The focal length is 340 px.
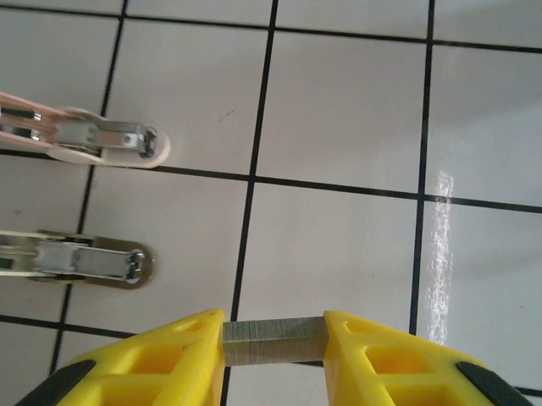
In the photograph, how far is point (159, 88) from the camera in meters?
0.21

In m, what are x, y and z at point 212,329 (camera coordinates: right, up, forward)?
(-0.013, -0.029, 0.077)

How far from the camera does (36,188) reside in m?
0.21

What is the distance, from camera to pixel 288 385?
0.605 ft

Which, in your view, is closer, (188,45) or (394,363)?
(394,363)

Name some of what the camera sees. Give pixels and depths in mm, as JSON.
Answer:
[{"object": "grey-based stapler", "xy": [80, 258], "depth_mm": 180}, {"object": "pale pink stapler", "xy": [85, 139], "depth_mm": 186}]

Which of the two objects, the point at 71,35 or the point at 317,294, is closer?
the point at 317,294

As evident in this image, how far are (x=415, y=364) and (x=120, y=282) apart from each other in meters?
0.17

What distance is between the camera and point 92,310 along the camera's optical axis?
7.66 inches

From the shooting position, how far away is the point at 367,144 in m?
0.20

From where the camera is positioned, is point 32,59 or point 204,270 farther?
point 32,59

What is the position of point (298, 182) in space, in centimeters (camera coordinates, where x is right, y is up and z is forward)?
(1.7, 1.3, 20.0)

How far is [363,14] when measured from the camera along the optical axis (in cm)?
21.3

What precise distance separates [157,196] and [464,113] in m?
0.19

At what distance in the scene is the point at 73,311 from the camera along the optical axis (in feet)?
0.64

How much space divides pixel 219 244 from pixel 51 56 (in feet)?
0.55

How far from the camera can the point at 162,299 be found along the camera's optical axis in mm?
194

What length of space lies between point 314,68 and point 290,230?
0.10 metres
